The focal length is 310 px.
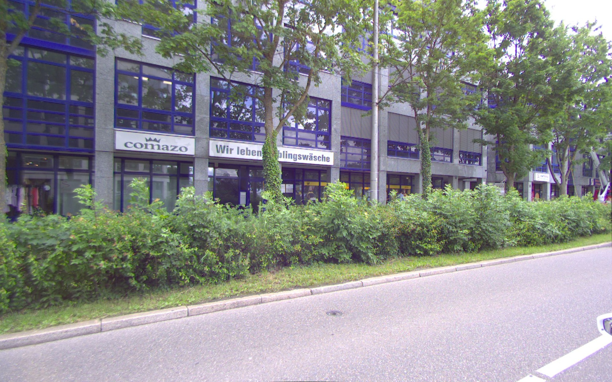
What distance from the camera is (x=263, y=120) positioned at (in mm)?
11506

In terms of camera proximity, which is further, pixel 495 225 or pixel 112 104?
pixel 112 104

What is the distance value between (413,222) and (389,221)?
2.55 ft

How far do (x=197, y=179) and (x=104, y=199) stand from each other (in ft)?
12.0

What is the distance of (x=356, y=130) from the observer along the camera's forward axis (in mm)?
19656

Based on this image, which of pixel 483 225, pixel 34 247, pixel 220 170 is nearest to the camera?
pixel 34 247

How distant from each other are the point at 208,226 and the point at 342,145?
1482 cm

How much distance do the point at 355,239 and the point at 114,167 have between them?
1353cm

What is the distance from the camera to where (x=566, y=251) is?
29.8 ft

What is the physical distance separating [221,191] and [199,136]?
13.1 feet

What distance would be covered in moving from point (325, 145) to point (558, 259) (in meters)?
11.9

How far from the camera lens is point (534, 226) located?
1015 cm

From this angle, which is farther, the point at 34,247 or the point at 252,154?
the point at 252,154

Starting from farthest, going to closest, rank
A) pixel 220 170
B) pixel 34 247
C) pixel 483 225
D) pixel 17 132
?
1. pixel 220 170
2. pixel 17 132
3. pixel 483 225
4. pixel 34 247

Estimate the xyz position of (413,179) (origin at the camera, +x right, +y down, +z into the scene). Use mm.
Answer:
(7404, -972, 22142)

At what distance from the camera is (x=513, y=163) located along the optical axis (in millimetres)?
19374

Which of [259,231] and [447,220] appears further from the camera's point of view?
[447,220]

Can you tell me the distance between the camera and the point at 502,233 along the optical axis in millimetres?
9177

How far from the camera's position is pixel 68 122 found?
12.3m

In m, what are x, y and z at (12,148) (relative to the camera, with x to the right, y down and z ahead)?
(-12.25, -1.80, 12.99)

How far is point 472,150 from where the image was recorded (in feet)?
83.0

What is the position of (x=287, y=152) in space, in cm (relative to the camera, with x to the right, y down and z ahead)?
(-109, -203, 1637)

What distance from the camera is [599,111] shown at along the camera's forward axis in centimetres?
2169
